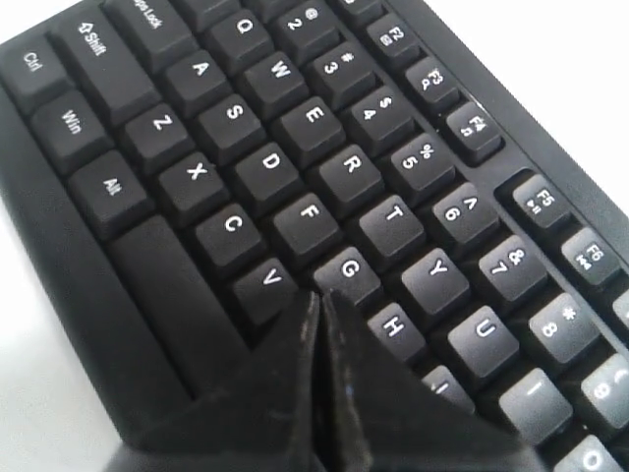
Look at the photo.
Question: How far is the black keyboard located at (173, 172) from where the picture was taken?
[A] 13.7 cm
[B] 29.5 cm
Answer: [A] 13.7 cm

